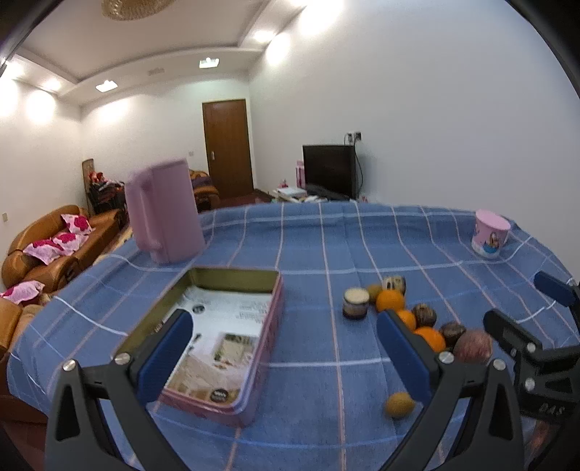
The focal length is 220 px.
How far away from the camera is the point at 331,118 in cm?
181.3

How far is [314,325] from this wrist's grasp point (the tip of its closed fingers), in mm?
150

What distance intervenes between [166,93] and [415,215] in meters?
4.635

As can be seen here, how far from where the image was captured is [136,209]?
331 mm

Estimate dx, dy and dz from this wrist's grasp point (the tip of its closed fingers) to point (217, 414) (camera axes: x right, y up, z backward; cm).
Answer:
(-5.2, -9.6, -0.1)

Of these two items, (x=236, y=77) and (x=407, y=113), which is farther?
(x=236, y=77)

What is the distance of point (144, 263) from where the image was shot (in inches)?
16.91

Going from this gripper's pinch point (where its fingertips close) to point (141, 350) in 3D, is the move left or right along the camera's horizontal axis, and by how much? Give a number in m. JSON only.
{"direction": "left", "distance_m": 0.056}

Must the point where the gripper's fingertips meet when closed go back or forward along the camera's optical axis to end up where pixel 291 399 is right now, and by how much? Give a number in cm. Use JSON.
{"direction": "forward", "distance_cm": 4.1}

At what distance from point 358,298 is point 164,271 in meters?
0.368

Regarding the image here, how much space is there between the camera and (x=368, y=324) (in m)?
0.252

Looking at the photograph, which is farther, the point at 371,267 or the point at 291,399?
the point at 371,267

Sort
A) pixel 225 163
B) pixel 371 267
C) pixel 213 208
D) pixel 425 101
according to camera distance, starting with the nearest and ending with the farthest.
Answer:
pixel 371 267
pixel 425 101
pixel 213 208
pixel 225 163

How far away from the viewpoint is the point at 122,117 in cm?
281.7

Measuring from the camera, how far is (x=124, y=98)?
2679mm

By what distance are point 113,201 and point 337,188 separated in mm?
3541

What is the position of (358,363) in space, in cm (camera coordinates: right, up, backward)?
(7.8, -12.1, -20.1)

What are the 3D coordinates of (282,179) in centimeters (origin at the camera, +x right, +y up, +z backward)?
(-1.5, 103.2, -325.3)

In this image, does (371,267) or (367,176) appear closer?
(371,267)

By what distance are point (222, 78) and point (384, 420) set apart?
16.284 feet

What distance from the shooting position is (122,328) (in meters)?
0.252

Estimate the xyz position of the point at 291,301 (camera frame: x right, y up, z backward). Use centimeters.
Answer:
(1.1, -7.6, -30.7)

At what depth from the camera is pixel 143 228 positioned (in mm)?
351

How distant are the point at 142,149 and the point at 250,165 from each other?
224.7 centimetres

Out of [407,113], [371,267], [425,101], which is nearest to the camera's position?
[371,267]

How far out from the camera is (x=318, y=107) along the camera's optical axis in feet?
6.341

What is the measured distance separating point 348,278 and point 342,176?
1.558 metres
